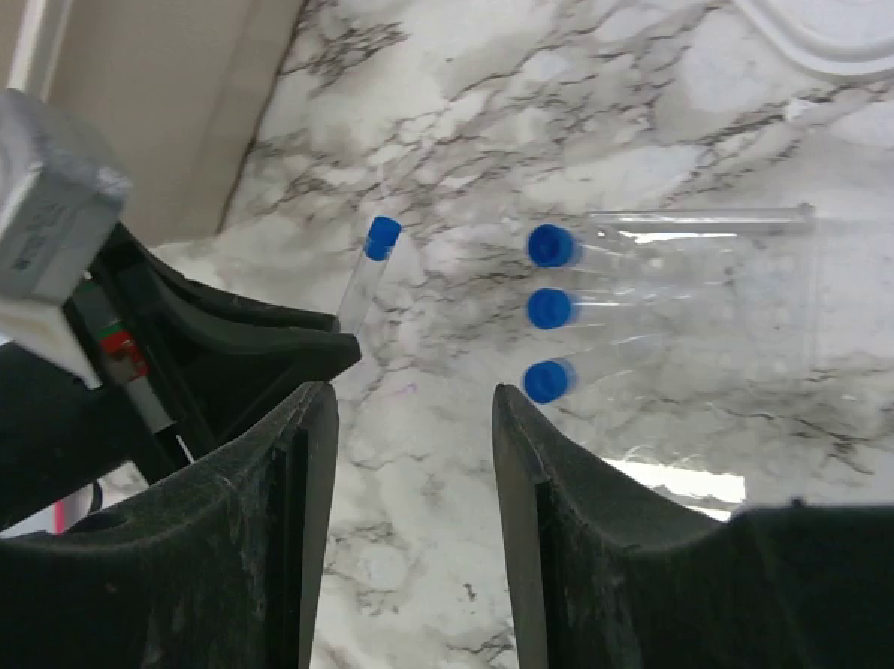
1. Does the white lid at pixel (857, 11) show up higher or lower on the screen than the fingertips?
In the picture, the white lid at pixel (857, 11) appears higher than the fingertips.
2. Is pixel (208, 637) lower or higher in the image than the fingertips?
In the image, pixel (208, 637) appears lower than the fingertips.
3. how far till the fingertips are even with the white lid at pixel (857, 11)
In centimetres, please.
Roughly 13.0 centimetres ahead of the tips.
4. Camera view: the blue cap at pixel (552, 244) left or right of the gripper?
I'd say right.
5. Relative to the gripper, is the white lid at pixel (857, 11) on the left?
no
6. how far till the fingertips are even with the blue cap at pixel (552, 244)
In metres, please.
0.061 metres from the fingertips.
